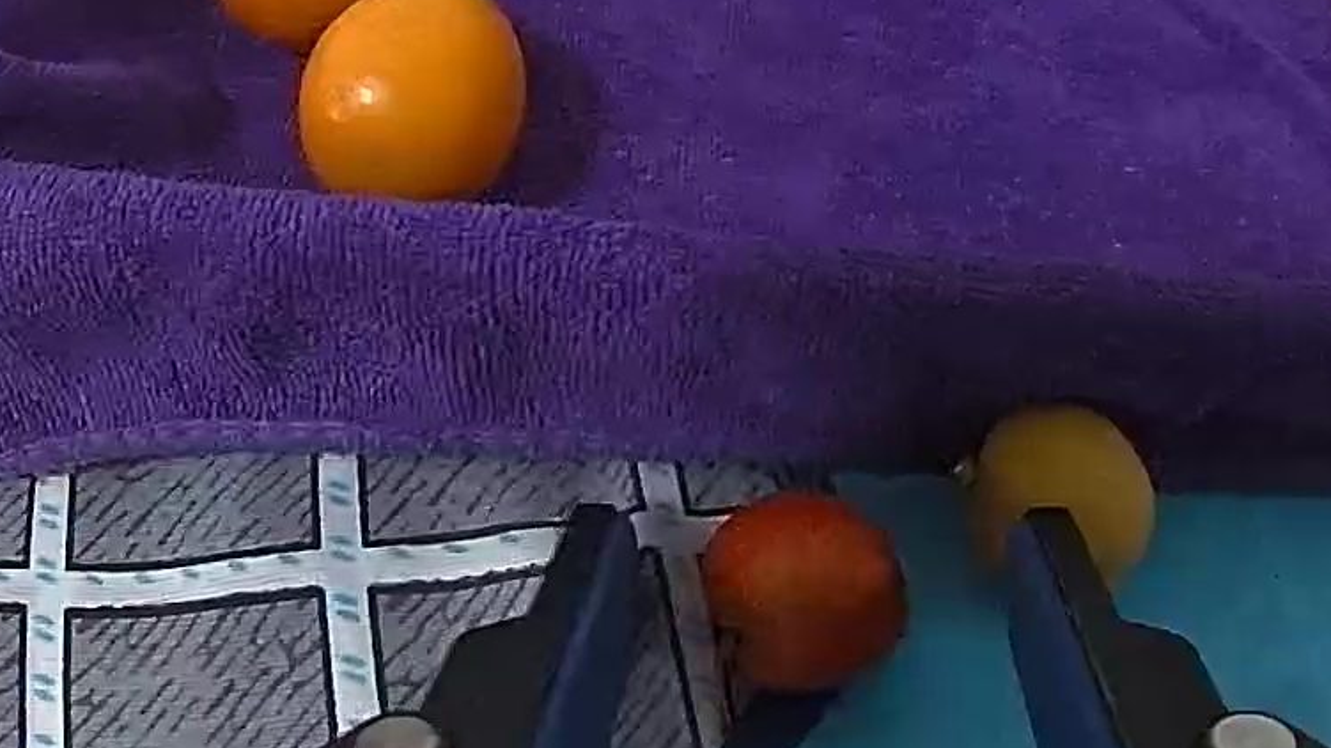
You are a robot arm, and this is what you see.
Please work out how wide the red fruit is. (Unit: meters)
Something like 0.022 meters.

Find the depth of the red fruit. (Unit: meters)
Estimated at 0.114 meters.

